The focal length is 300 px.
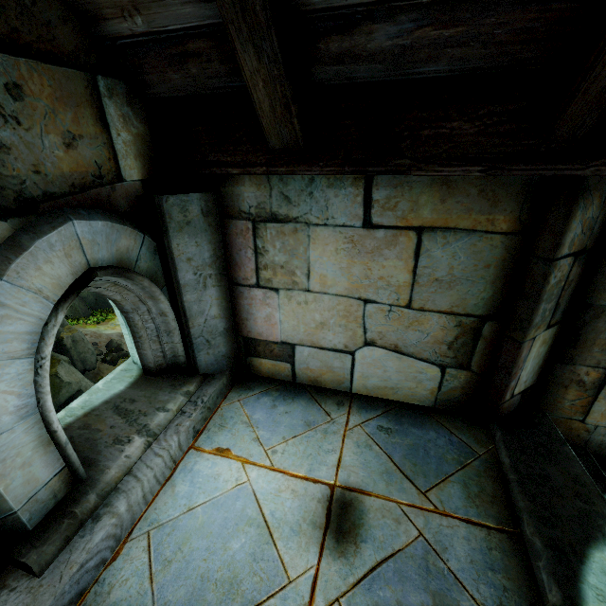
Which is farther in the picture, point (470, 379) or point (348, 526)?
point (470, 379)

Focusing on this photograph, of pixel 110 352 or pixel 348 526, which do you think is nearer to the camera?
pixel 348 526

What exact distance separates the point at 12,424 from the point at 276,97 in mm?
1682

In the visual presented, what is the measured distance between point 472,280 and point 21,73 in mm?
2154

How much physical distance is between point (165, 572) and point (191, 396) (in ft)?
2.95

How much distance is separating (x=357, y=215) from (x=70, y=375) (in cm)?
1791

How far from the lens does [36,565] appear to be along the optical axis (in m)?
1.17

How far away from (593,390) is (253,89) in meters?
2.67

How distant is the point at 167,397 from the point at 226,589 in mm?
1074

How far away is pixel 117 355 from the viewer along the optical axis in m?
20.5

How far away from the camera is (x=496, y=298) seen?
1652 mm

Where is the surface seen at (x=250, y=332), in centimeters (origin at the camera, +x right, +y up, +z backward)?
(-39, -22, -224)

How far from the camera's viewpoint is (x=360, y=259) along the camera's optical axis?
5.80ft

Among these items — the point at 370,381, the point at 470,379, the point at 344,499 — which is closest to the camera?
the point at 344,499

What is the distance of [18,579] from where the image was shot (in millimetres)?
1157

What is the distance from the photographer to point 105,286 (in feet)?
5.39

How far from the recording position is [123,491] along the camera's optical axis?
1.45 meters

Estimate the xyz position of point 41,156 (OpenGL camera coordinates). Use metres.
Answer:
(-1.04, 0.58, -1.20)

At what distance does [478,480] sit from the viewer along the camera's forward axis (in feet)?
5.32

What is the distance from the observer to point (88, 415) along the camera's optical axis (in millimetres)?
1834

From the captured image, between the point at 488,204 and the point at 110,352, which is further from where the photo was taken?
the point at 110,352

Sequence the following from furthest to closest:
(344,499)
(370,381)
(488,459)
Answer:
1. (370,381)
2. (488,459)
3. (344,499)

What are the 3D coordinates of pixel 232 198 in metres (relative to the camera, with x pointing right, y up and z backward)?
(-0.42, 0.63, -1.82)
